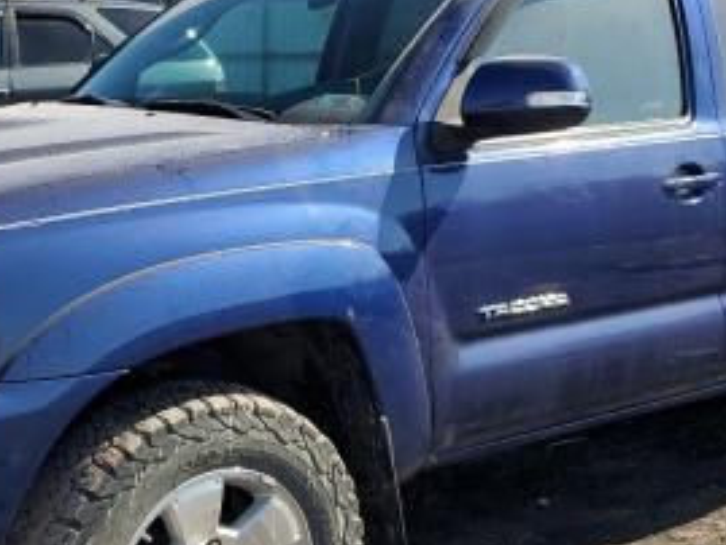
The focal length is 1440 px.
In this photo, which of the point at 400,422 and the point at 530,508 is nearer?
the point at 400,422

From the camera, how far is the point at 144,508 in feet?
9.99

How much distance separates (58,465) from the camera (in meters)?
3.01

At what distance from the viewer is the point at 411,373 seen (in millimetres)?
3519

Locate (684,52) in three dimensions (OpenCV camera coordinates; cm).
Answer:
(97, -66, 436)

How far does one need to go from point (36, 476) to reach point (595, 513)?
242cm

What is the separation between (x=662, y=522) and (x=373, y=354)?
177cm

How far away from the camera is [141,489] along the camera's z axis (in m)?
3.02

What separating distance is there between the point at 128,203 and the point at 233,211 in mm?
255

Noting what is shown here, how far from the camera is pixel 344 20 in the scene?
4.12 metres

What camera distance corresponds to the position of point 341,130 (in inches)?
142

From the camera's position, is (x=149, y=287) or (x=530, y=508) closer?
(x=149, y=287)

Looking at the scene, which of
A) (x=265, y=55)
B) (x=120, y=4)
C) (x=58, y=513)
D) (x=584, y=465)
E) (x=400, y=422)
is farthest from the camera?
(x=120, y=4)

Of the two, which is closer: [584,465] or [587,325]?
[587,325]

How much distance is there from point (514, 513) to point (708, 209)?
1.31 meters

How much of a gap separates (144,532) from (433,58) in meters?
1.46

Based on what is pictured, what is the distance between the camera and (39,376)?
2904mm

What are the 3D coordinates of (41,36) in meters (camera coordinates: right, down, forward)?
(-2.43, -1.79, 10.91)

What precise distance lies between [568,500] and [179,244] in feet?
7.69

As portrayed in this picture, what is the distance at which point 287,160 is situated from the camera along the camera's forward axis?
11.1 ft

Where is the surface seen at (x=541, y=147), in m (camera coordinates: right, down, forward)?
(0.47, -0.33, 3.84)

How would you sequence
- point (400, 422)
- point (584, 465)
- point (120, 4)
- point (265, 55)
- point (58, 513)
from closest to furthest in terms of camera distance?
point (58, 513)
point (400, 422)
point (265, 55)
point (584, 465)
point (120, 4)

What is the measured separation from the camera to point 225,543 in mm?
3227
